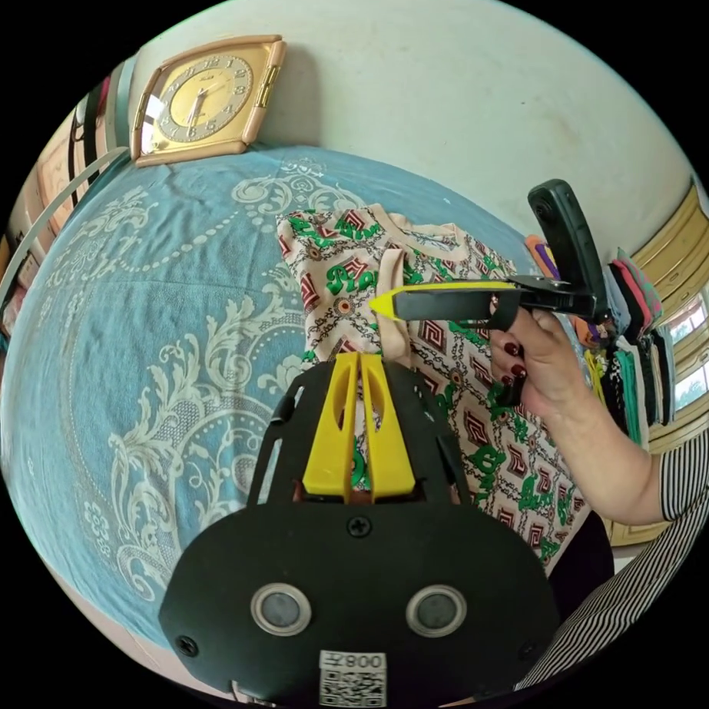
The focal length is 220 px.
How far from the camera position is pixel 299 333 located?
0.908 feet

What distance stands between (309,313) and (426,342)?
0.563 feet

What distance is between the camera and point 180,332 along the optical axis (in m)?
0.23

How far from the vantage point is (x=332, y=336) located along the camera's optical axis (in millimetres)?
267

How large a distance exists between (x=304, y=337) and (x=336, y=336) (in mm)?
43

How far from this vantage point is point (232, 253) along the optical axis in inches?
11.51

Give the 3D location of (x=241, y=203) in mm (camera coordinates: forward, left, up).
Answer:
(344, 230, 310)

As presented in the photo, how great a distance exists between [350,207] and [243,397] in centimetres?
44.8

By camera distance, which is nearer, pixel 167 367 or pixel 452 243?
pixel 167 367

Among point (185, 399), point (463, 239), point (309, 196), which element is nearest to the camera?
point (185, 399)

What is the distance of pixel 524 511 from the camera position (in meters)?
0.25

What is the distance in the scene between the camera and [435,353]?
0.30m

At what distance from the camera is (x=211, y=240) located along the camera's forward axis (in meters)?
0.29

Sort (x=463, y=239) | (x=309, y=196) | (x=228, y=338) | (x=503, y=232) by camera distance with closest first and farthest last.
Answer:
1. (x=228, y=338)
2. (x=309, y=196)
3. (x=463, y=239)
4. (x=503, y=232)

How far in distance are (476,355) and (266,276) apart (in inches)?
14.15

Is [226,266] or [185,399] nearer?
[185,399]

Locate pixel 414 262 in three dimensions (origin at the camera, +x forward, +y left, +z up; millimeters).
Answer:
(399, -118, 184)

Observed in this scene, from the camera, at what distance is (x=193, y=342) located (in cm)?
22.6

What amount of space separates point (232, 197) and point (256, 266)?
0.765 feet

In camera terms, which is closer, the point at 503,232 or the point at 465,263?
the point at 465,263

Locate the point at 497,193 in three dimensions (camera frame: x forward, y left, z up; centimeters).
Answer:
(72.3, -67.3, 77.9)

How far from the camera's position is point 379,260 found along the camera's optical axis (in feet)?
1.14

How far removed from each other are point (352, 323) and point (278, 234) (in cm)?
20.3
